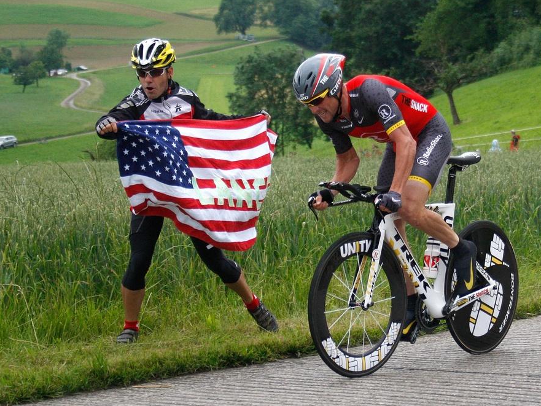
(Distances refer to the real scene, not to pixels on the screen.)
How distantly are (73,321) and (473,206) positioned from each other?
548 centimetres

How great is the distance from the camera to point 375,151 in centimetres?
3236

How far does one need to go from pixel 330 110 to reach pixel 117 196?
4.92 metres

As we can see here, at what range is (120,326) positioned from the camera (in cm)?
651

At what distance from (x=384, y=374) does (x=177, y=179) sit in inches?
77.4

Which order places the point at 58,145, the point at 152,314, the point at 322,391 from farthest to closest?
the point at 58,145
the point at 152,314
the point at 322,391

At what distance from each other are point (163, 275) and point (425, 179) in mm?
2992

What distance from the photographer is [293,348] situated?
574 cm

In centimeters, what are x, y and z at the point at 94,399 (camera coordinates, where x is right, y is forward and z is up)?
(-103, 477, -115)

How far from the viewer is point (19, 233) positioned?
7032 millimetres

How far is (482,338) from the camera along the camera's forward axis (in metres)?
5.73

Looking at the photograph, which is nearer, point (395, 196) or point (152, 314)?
point (395, 196)

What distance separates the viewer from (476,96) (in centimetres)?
7250

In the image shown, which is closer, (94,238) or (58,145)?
(94,238)

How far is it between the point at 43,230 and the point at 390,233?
345 cm

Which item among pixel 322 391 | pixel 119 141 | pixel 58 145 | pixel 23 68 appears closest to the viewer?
pixel 322 391

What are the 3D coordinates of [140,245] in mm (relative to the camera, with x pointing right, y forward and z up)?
(-924, 5796, -305)

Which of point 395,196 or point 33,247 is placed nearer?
point 395,196

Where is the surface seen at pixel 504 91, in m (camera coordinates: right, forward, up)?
(19.72, 68.75, 9.42)

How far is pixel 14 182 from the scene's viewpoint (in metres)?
8.58

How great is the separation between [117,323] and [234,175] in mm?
1558

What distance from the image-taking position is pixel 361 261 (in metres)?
5.06

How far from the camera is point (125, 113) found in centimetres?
586
